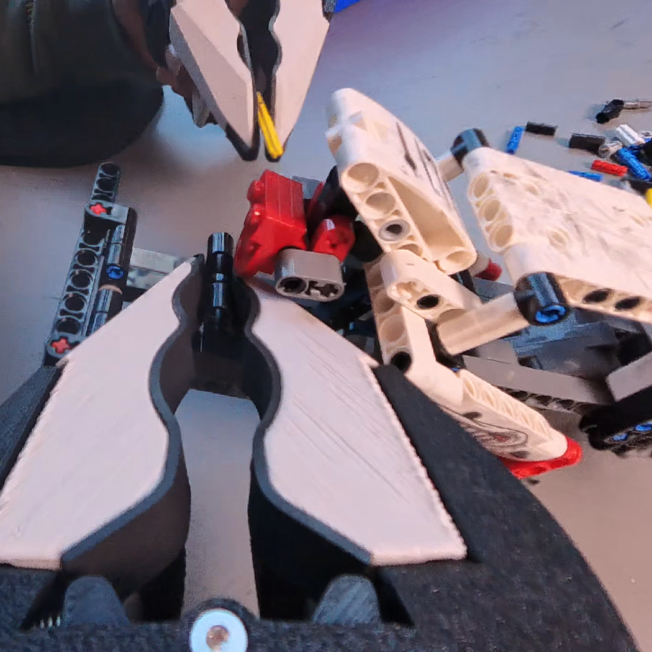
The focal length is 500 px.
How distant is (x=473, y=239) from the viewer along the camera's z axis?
0.266 m

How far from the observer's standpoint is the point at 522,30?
410mm

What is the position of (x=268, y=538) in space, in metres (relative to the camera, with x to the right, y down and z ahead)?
(-0.009, 0.031, 0.075)

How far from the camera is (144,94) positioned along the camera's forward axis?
346 mm

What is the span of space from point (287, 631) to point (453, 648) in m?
0.017

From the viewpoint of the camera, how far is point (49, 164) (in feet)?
1.022

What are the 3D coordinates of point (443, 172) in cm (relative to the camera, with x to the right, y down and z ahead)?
(2.8, -4.1, 14.0)

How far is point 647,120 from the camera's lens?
13.09 inches

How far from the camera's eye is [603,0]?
0.434 meters

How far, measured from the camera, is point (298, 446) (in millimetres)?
80

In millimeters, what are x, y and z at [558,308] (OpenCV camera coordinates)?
(42, -3, 106)

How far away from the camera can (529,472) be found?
15.4cm

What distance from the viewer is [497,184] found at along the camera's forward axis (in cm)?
12.2
